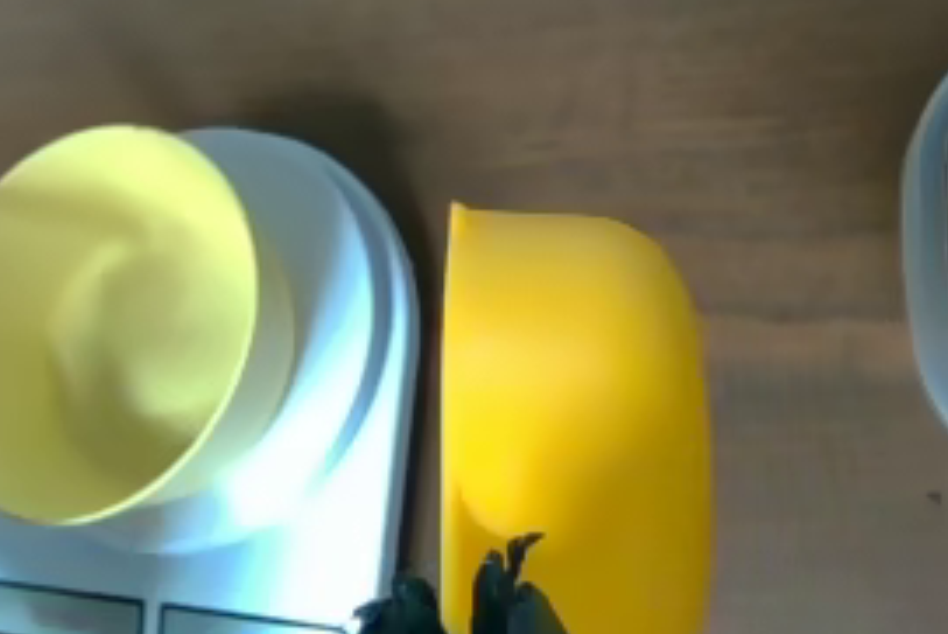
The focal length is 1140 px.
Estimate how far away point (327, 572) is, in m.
0.343
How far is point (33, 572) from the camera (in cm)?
38.2
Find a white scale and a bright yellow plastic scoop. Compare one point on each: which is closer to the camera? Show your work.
White scale: pixel (131, 607), depth ~ 36.5 cm
Bright yellow plastic scoop: pixel (571, 404), depth ~ 11.5 cm
Depths: 11.5 < 36.5
Answer: bright yellow plastic scoop
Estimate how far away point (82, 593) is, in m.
0.373
